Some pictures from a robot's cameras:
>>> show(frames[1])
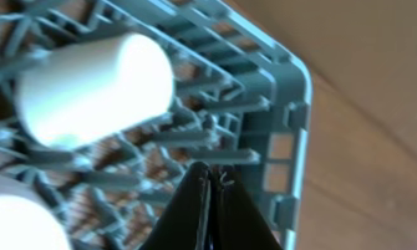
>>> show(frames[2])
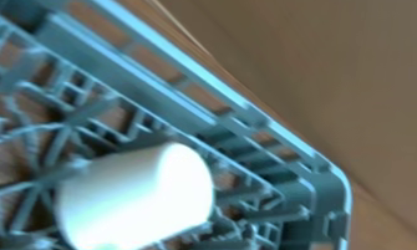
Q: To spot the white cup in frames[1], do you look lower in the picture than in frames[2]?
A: No.
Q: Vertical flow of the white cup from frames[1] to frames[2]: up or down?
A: Down.
